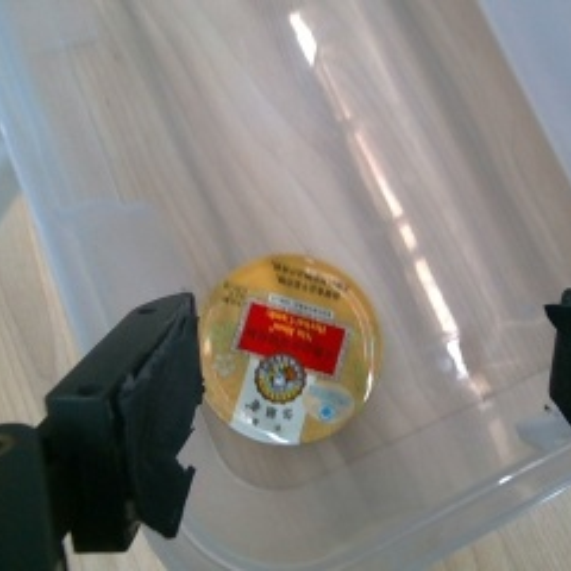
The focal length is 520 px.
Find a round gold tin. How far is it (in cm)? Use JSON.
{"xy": [291, 348], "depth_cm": 18.8}
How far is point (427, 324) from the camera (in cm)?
22.5
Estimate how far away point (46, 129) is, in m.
0.219
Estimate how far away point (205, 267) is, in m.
0.216
